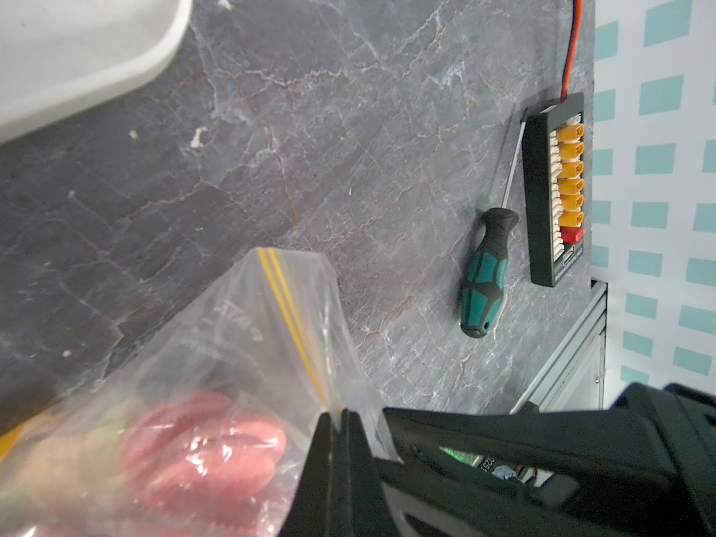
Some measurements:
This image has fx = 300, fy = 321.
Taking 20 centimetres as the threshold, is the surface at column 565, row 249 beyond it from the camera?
Yes.
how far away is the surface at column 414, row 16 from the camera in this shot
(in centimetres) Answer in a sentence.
Seen from the camera, the surface at column 414, row 16 lies at a depth of 15.8 centimetres.
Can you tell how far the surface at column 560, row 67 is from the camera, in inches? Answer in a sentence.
Measured from the camera, the surface at column 560, row 67 is 10.4 inches away.
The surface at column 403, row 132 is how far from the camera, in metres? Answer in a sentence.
From the viewpoint of this photo, the surface at column 403, row 132 is 0.167 metres away.
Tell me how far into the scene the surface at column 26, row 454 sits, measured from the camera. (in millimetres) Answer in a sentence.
The surface at column 26, row 454 lies at roughly 88 millimetres from the camera.
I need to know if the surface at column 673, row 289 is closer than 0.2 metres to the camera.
No.
